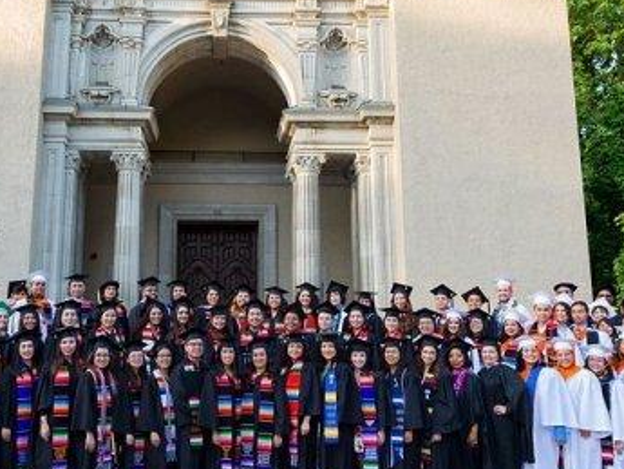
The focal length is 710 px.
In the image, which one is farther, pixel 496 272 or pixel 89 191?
pixel 89 191

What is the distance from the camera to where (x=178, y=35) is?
47.0 ft

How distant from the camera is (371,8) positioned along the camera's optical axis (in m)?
14.6

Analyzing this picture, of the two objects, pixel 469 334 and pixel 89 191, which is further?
pixel 89 191

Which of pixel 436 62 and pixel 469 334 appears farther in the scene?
pixel 436 62

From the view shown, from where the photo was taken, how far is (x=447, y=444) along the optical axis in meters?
7.95

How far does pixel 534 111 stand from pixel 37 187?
9.47 meters

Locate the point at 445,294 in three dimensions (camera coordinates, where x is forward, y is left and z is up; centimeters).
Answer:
(1130, -201, -92)

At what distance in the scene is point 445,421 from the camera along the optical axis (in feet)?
25.6

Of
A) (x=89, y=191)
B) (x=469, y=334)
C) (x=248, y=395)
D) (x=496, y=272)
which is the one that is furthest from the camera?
(x=89, y=191)

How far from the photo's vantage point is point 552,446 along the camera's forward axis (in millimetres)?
8158

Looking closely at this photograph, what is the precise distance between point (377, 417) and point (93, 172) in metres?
10.3

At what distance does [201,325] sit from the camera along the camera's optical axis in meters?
9.40

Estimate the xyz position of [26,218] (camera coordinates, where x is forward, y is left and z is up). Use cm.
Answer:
(1218, 511, 29)

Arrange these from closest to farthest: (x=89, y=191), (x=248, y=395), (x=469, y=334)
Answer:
(x=248, y=395)
(x=469, y=334)
(x=89, y=191)

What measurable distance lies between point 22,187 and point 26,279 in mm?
2280

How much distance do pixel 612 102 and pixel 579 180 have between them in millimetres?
5287

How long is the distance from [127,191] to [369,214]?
4.72 m

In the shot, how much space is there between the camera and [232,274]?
1666 centimetres

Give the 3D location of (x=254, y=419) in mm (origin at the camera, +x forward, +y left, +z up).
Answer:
(7729, 650, -2009)

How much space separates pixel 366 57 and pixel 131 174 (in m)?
5.25

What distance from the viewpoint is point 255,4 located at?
14571 mm

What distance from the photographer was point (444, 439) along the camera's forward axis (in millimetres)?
7893
